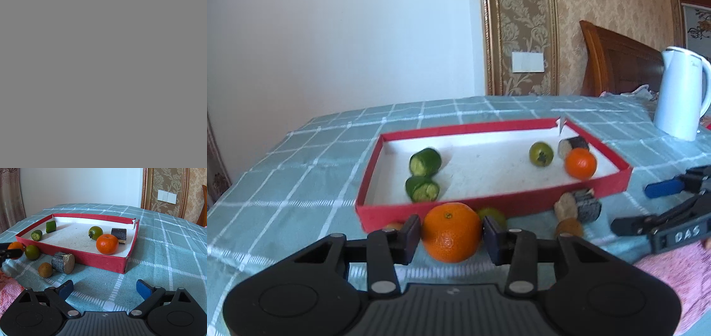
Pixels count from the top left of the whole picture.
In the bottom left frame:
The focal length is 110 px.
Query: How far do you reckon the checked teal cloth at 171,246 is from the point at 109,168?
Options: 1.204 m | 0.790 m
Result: 0.790 m
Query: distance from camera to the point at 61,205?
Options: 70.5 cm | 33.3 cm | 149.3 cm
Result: 70.5 cm
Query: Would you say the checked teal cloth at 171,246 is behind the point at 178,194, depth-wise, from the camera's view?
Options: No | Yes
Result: No
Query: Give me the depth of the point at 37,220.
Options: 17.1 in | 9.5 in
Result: 17.1 in
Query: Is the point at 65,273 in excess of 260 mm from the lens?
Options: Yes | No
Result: No
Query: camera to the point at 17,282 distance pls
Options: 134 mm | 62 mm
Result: 134 mm
